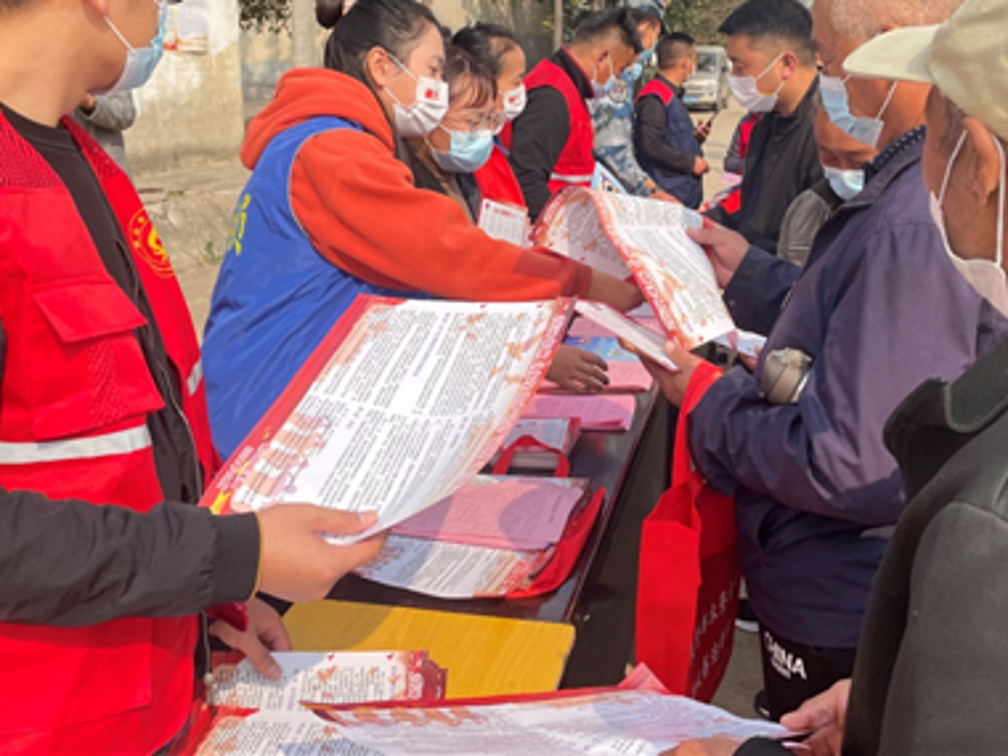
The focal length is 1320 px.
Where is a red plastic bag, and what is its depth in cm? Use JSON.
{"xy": [688, 576], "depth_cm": 126.9}
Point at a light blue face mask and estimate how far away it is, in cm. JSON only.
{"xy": [139, 54], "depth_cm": 114.2}
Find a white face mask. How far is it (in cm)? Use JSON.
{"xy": [980, 269], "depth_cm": 95.9}
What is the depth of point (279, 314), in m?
1.487
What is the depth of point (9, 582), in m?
0.889
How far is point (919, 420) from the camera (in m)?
0.820
